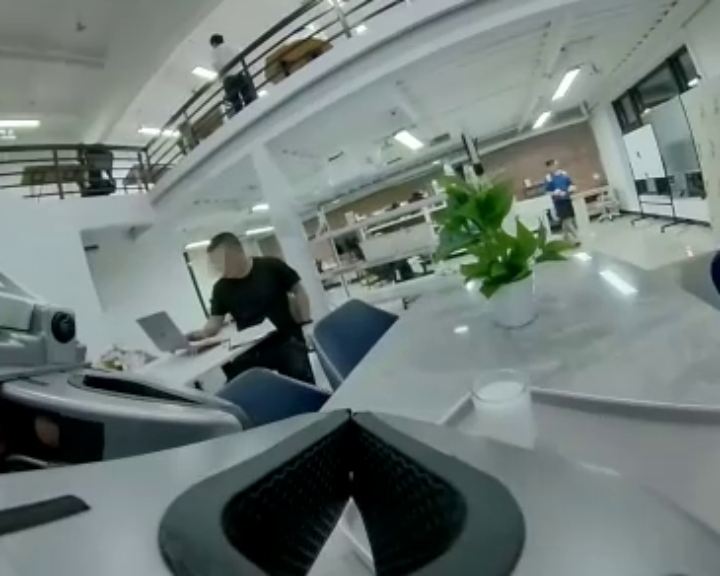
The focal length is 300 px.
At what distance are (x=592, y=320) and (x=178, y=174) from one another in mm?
4367

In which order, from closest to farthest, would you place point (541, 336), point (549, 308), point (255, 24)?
point (541, 336), point (549, 308), point (255, 24)

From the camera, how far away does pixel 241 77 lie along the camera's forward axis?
298.9 centimetres

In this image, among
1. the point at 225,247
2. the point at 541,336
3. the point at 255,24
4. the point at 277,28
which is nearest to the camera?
the point at 541,336

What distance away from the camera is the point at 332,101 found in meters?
2.485

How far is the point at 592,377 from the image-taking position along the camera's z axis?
0.335 meters

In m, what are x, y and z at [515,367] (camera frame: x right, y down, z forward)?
(0.246, 0.129, 0.437)

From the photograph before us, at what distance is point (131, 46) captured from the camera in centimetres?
316.8

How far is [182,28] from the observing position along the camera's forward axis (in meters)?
3.014

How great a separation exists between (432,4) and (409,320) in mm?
2659

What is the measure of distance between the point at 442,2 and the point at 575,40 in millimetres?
2155

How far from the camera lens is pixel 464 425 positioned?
340mm

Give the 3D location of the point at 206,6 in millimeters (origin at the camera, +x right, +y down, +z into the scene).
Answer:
(-2151, -3892, 2800)

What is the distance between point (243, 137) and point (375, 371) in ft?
10.756

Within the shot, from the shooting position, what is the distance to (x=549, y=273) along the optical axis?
2.663 feet

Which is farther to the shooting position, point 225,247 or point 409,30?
point 409,30

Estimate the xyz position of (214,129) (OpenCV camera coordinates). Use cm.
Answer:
(-198.0, -212.9, 342.0)

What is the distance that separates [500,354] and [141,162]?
5412 millimetres

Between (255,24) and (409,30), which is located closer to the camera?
(409,30)

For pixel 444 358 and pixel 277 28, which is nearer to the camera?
pixel 444 358

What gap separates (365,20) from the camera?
2315 millimetres

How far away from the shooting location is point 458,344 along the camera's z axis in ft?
1.970

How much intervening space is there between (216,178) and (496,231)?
3.805 m
